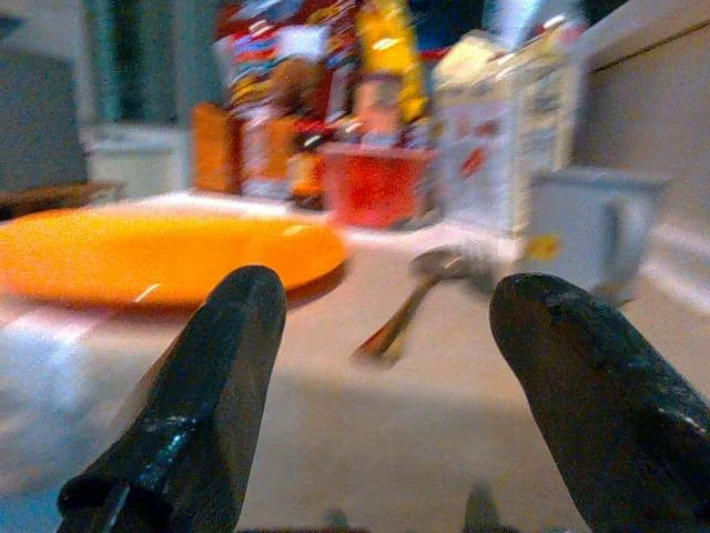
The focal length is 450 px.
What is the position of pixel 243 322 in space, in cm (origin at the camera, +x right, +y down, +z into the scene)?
(-1.8, 1.0, 7.5)

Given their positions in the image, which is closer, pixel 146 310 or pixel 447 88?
pixel 146 310

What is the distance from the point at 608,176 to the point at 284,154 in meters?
0.41

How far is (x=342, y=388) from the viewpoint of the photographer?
0.18m

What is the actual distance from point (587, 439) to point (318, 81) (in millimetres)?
558

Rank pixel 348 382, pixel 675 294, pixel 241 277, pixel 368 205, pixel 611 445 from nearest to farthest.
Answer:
pixel 611 445
pixel 241 277
pixel 348 382
pixel 675 294
pixel 368 205

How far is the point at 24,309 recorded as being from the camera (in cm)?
20.5

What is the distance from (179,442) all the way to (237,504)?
0.92 inches

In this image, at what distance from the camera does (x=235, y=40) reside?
0.58m

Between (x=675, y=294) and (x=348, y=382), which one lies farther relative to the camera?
(x=675, y=294)

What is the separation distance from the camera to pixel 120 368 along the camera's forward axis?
18.9 centimetres

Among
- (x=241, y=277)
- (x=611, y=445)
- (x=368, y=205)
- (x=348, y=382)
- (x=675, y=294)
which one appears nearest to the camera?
(x=611, y=445)

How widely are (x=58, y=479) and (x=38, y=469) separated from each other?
12 mm

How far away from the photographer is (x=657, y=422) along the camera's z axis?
57 mm

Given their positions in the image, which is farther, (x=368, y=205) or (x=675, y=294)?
(x=368, y=205)

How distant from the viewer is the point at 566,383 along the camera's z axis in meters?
0.07

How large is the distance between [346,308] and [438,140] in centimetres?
35.9

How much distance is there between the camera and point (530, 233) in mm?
298

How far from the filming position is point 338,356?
0.19 m

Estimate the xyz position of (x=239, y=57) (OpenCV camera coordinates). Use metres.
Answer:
(-0.148, -0.266, 0.583)

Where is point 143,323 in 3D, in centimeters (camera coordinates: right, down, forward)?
(-9.4, 2.7, 20.3)

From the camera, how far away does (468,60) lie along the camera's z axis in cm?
52.9

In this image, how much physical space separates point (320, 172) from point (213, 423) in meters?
0.49
